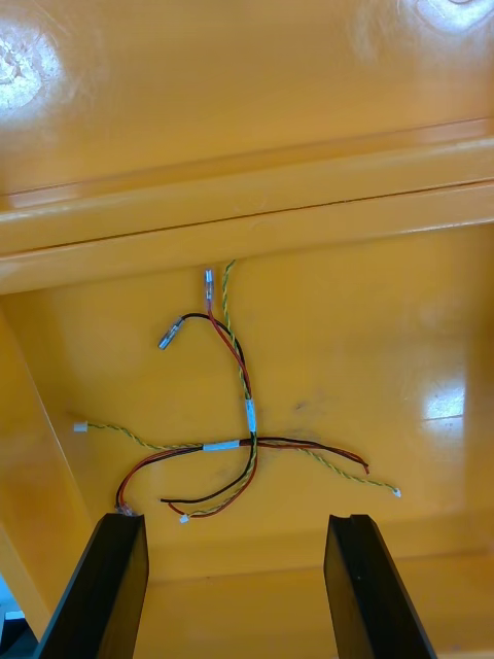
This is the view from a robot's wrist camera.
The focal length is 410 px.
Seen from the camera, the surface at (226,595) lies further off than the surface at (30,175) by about 11.1 cm.
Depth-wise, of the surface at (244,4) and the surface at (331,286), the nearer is the surface at (244,4).
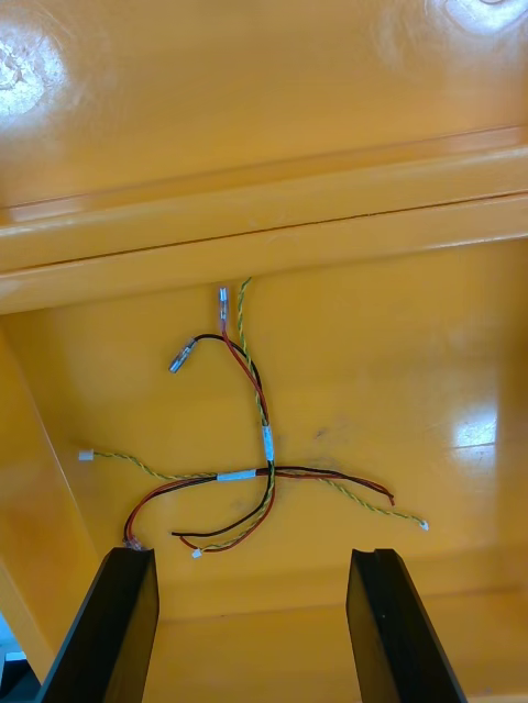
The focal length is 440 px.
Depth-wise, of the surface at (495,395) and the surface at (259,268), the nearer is the surface at (259,268).
